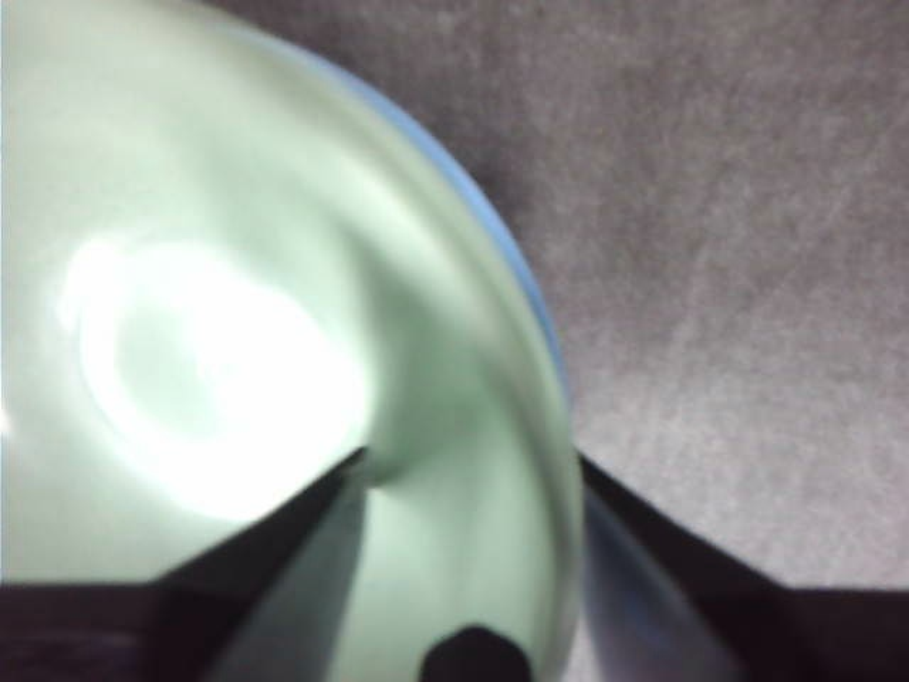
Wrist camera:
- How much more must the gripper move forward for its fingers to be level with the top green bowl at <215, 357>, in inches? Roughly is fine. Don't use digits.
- One inch.
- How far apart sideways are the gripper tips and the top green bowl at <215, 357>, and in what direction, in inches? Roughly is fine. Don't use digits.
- Left two inches.
